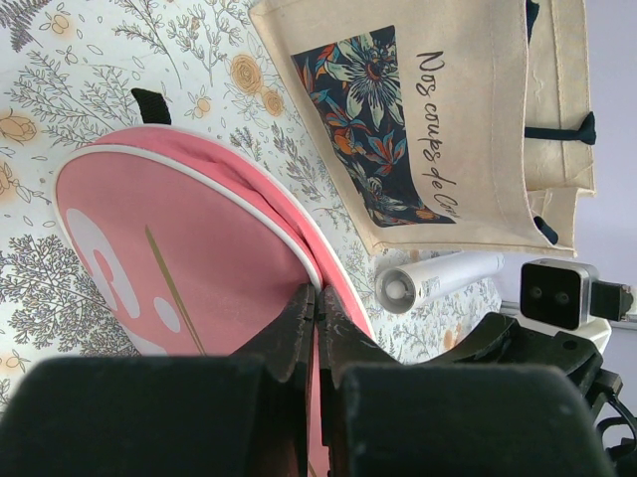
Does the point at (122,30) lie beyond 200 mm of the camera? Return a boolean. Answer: true
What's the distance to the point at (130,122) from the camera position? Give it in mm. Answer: 308 mm
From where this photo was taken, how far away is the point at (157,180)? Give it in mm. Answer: 148 mm
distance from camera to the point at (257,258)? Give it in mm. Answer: 148 mm
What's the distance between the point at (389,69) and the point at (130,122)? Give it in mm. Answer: 221 mm
